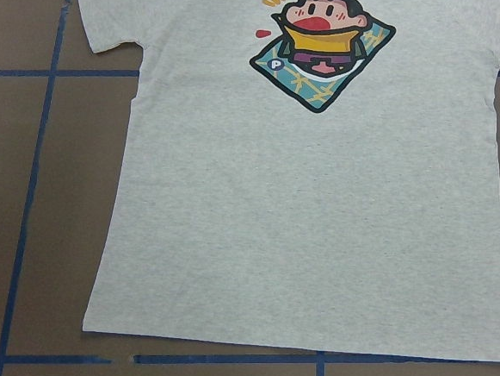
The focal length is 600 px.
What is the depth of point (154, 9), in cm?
93.1
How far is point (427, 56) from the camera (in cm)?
90.2
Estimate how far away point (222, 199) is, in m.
0.826
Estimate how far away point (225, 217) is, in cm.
81.7
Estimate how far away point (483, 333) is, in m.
0.767
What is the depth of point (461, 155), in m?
0.854
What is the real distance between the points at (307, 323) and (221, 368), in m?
0.121
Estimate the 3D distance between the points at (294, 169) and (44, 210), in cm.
34.5
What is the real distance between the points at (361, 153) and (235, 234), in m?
0.207
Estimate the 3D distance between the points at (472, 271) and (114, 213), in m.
0.488
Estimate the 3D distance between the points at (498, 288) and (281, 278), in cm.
28.5
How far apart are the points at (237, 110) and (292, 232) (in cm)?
19.7
